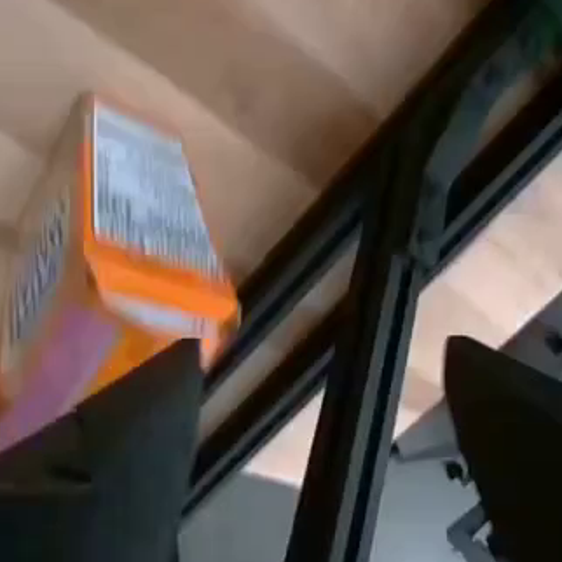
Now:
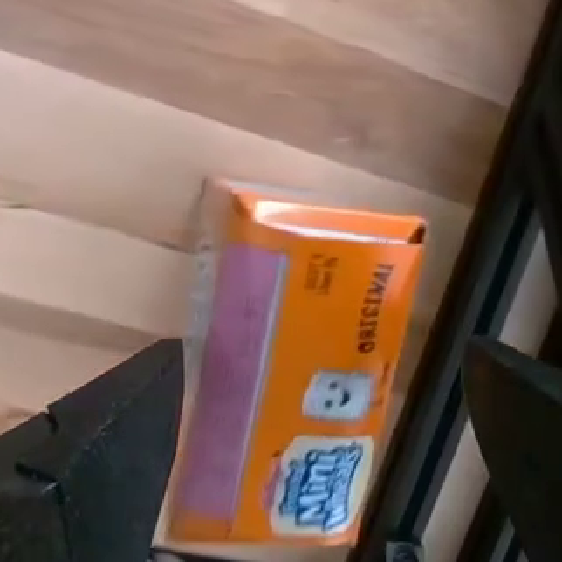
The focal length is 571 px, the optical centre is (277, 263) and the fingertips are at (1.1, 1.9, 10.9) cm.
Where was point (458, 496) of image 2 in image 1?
[234, 389]
